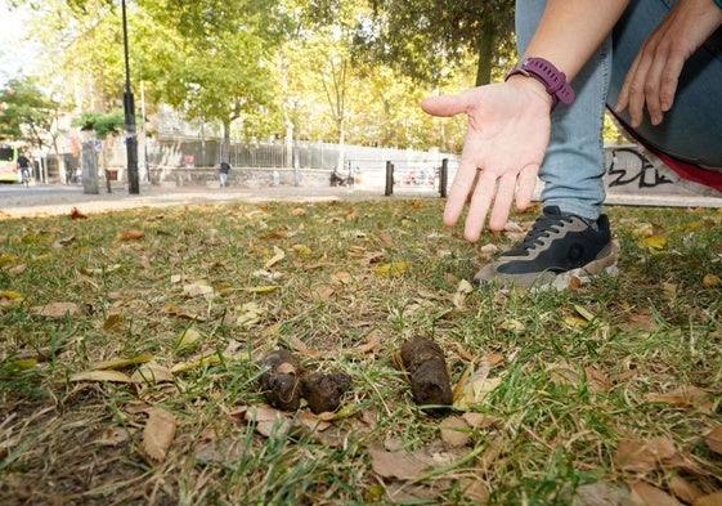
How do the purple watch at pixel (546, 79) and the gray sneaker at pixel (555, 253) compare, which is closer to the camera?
purple watch

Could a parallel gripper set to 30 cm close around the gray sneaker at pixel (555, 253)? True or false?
true

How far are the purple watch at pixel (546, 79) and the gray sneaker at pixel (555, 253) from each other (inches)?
11.0

